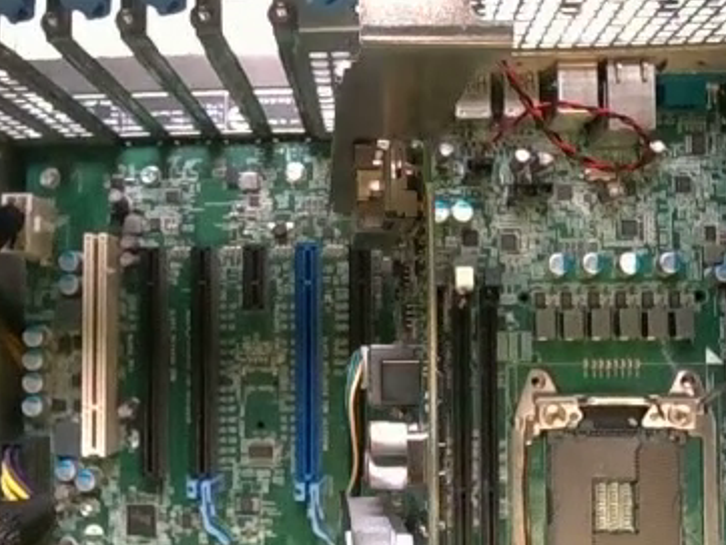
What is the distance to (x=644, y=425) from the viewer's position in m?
0.30

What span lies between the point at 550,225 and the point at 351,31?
135 millimetres

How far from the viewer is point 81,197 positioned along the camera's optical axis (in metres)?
0.32

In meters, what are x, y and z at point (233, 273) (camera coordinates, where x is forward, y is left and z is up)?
(0.313, 0.052, -0.001)

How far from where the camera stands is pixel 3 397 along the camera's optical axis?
304mm

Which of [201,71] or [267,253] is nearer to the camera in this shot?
[201,71]

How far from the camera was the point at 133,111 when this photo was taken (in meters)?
0.28

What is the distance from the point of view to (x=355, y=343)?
11.96 inches

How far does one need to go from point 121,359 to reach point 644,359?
0.20m

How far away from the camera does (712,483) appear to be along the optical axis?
0.985 ft

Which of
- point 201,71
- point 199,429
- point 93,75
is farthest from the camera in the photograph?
point 199,429

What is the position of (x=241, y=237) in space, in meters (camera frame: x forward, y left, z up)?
(0.314, 0.049, 0.014)

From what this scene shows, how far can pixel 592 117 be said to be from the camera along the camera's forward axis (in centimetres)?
29.8

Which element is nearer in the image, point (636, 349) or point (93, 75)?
point (93, 75)

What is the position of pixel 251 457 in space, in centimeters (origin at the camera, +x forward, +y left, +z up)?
(30.5, 4.4, -7.3)

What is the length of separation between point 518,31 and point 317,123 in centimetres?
7.7

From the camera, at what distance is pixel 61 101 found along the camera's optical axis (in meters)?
0.26

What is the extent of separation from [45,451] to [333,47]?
19.5 centimetres

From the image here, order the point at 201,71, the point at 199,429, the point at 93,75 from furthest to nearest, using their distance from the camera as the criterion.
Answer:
1. the point at 199,429
2. the point at 201,71
3. the point at 93,75

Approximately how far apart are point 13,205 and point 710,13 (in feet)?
0.78

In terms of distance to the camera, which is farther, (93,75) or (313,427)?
(313,427)

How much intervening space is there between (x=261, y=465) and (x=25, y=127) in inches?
6.20

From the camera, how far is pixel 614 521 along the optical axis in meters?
0.30
